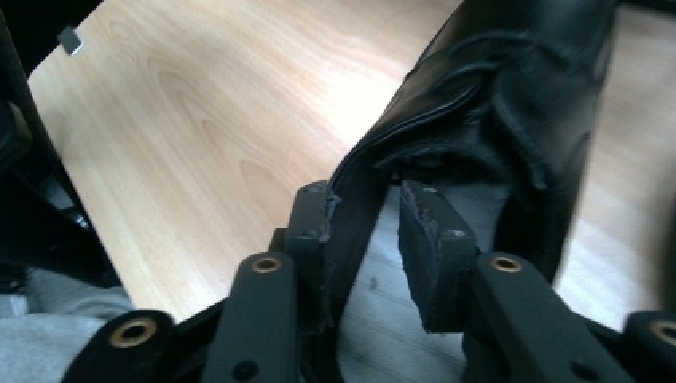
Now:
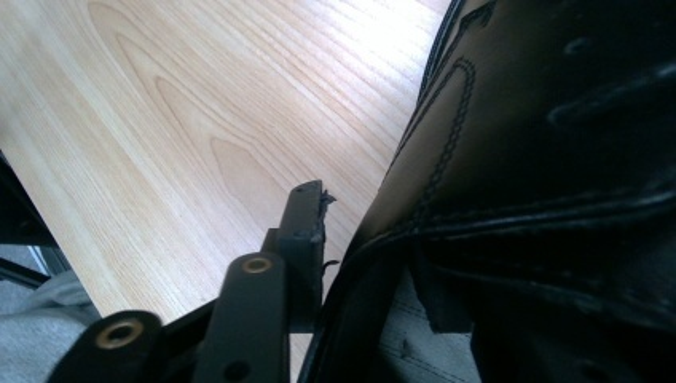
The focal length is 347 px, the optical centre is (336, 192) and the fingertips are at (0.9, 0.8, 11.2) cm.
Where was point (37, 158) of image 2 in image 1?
[98, 178]
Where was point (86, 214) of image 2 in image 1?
[132, 219]
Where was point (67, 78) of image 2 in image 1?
[134, 121]
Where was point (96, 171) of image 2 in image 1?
[146, 186]
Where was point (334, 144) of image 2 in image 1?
[330, 165]
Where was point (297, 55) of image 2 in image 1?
[309, 107]
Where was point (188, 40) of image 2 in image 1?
[232, 97]
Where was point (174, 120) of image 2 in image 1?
[214, 149]
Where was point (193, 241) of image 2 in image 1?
[219, 236]
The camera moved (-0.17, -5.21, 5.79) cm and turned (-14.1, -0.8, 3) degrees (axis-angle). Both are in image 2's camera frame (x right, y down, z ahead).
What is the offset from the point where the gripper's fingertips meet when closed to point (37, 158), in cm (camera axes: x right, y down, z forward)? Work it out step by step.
Match in image 1: (98, 178)
Lens distortion: small
With the camera's turn undone = (98, 178) rotated by (14.1, 0.8, -3) degrees = (94, 103)
Shift in x = 94 − 37 = 57 px
Pixels from centre = 94 − 336 = -242 px
Depth = (focal length × move right − pixels from centre × move ahead) ÷ shift = (347 × (-0.17) − (-242) × 5.79) ÷ 57 = (-58.99 − (-1401.18)) ÷ 57 = 1342.19 ÷ 57 = 23.5 cm
Right of the camera ≈ -20.5 cm
Down from the camera ≈ -2.3 cm
Offset = (right, down, depth) − fingertips = (-20.5, -2.3, 23.5) − (0.9, 0.8, 11.2) = (-21.4, -3.1, 12.3) cm
Would closing now pinch that exact spot? no
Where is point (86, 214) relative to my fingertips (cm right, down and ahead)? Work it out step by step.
Match in image 1: (132, 219)
Lens distortion: small
With the camera's turn undone = (132, 219) rotated by (14.1, 0.8, -3) degrees = (136, 144)
Shift in y = 144 − 214 = -70 px
Pixels from centre = 144 − 192 = -48 px
Depth = (focal length × move down − pixels from centre × move ahead) ÷ shift = (347 × (-5.21) − (-48) × 5.79) ÷ (-70) = (-1807.87 − (-277.92)) ÷ (-70) = -1529.95 ÷ (-70) = 21.9 cm
Right of the camera = (x − centre x) × depth ÷ focal length = (86 − 336) × 21.9 ÷ 347 = -15.8 cm
Down from the camera = (y − centre y) × depth ÷ focal length = (214 − 192) × 21.9 ÷ 347 = 1.4 cm
Offset = (right, down, depth) − fingertips = (-15.8, 1.4, 21.9) − (0.9, 0.8, 11.2) = (-16.7, 0.6, 10.7) cm
Would closing now pinch that exact spot? no
